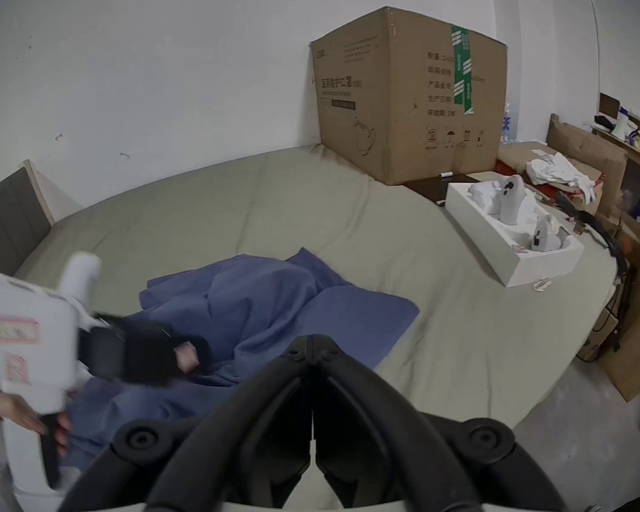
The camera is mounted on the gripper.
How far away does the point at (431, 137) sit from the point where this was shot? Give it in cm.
61.7 cm.
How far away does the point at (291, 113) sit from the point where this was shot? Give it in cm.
99.7 cm.
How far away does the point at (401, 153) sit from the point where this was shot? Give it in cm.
62.2 cm.
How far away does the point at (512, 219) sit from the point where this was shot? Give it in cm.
39.1 cm.
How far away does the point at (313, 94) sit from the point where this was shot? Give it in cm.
97.2 cm.
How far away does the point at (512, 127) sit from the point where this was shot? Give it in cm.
124.1 cm.
